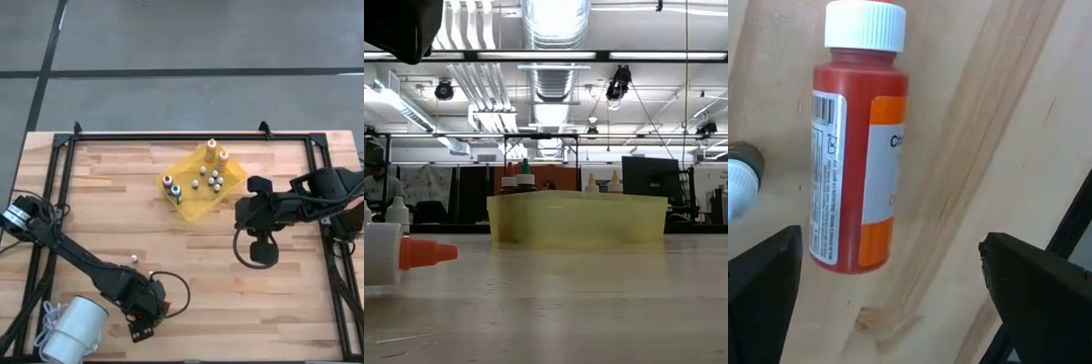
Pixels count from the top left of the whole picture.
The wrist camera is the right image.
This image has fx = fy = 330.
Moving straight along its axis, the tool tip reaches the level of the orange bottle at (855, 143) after 0.01 m.
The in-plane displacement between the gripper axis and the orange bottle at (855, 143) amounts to 0.01 m to the left and 0.03 m up.
